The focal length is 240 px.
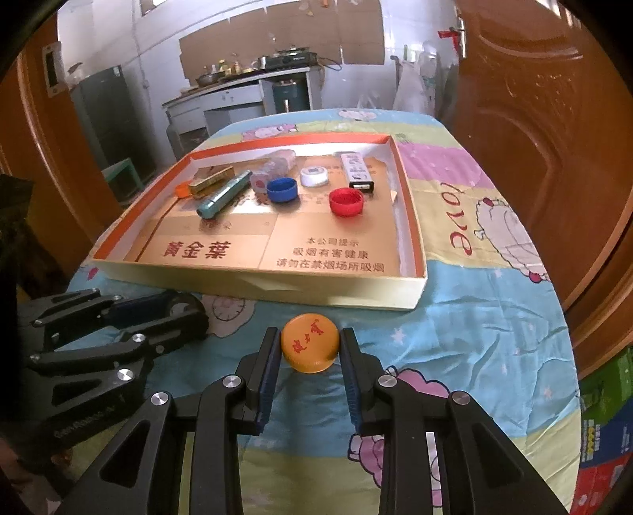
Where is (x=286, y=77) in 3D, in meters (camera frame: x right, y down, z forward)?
(-0.173, -1.309, 1.264)

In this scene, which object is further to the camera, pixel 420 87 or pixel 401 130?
pixel 420 87

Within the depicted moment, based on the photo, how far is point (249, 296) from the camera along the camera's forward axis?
0.528 ft

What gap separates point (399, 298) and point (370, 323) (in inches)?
0.90

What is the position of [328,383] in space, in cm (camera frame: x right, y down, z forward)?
(0.9, 6.0, 12.1)

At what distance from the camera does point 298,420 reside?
0.11m

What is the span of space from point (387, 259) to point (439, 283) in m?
0.04

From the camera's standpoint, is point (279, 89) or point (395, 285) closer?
point (395, 285)

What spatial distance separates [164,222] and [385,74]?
6.604ft

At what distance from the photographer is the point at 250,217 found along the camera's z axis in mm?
218

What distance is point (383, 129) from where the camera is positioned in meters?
0.37

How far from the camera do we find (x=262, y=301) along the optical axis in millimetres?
162

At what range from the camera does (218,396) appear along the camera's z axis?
70 millimetres

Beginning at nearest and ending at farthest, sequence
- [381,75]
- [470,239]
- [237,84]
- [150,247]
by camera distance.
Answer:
[470,239], [150,247], [237,84], [381,75]

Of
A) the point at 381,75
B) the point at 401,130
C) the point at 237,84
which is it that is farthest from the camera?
the point at 381,75

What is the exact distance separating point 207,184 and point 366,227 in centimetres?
18.9

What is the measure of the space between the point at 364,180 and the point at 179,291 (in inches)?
7.60

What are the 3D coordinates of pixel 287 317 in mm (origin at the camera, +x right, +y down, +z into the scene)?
(-16, 29, 151)

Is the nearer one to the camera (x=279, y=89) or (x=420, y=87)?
(x=420, y=87)

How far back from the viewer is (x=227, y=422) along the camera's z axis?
6.1 cm

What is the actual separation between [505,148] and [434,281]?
2.119 feet

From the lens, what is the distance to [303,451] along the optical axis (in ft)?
0.32

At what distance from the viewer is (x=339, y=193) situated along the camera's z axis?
0.687ft
